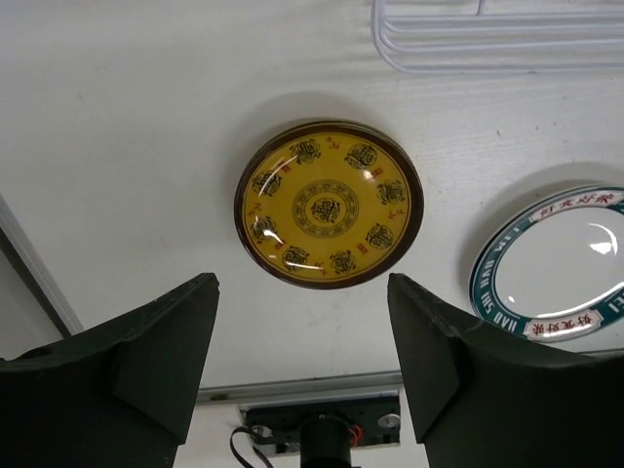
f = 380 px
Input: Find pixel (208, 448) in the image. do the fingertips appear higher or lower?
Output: higher
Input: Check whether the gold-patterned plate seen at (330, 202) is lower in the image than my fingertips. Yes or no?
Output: no
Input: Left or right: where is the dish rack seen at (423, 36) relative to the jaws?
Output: right
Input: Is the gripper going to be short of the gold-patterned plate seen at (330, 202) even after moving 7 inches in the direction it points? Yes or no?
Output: no
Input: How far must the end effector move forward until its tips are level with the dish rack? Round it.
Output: 8 inches
